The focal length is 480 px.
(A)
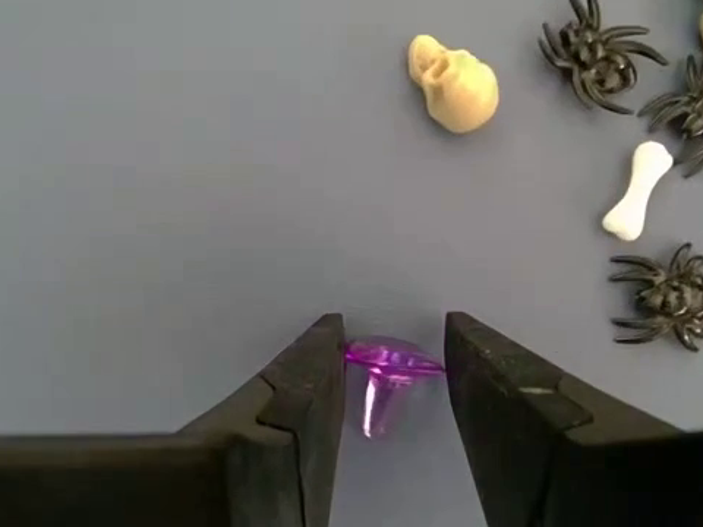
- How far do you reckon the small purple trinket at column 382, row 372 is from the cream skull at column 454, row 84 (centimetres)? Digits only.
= 6.6
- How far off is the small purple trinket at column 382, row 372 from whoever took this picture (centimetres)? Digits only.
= 10.8
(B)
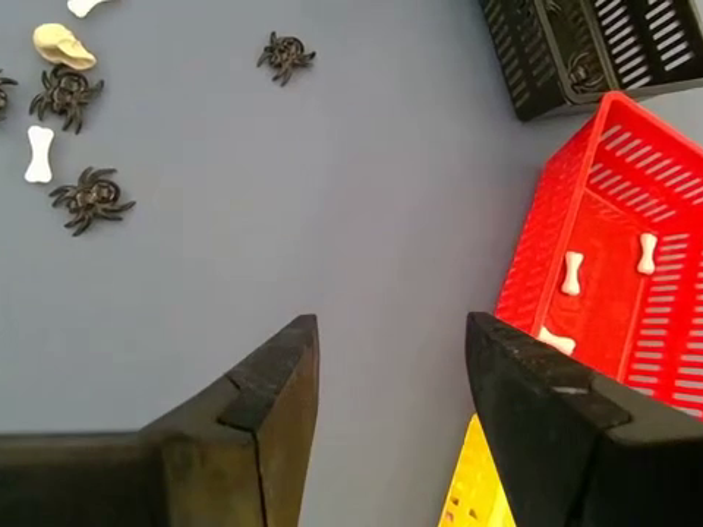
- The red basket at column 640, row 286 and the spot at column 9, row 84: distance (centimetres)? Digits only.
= 34.9
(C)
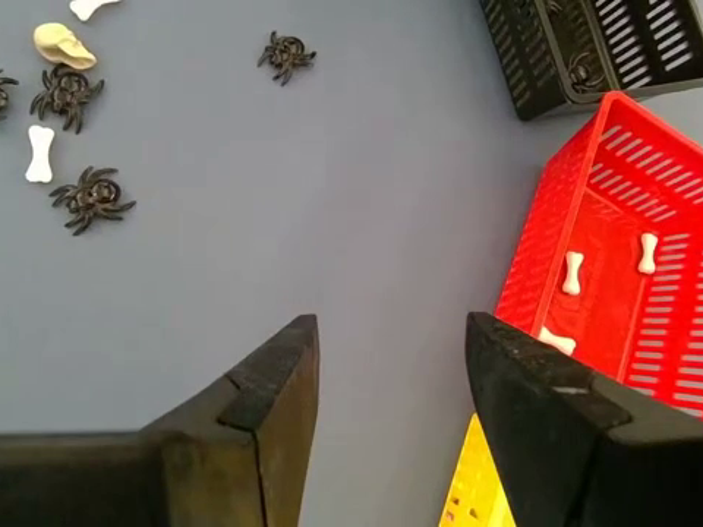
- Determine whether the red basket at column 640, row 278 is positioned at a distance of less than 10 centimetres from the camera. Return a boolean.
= false
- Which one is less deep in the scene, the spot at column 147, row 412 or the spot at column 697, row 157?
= spot at column 147, row 412
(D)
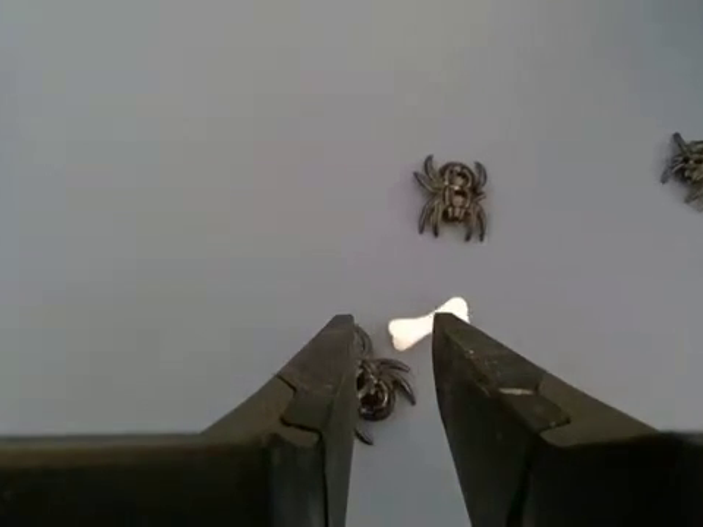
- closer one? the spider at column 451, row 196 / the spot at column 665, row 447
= spot at column 665, row 447
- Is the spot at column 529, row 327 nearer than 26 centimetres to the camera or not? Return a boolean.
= true
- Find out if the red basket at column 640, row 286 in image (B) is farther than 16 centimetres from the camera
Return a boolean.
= true
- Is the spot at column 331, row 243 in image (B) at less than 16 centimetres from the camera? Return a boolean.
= false
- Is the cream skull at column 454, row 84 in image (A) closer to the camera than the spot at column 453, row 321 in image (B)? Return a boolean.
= true
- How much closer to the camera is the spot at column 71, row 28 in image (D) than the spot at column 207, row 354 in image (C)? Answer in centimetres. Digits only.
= 4.1
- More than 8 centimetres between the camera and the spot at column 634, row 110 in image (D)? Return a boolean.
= true
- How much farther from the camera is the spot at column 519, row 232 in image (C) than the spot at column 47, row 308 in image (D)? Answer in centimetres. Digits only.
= 13.3
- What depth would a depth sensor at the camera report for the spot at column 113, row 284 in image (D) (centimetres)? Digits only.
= 14.3
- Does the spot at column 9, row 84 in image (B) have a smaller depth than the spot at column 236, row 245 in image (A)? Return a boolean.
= false
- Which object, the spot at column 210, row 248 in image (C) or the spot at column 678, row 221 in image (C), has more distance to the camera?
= spot at column 678, row 221 in image (C)
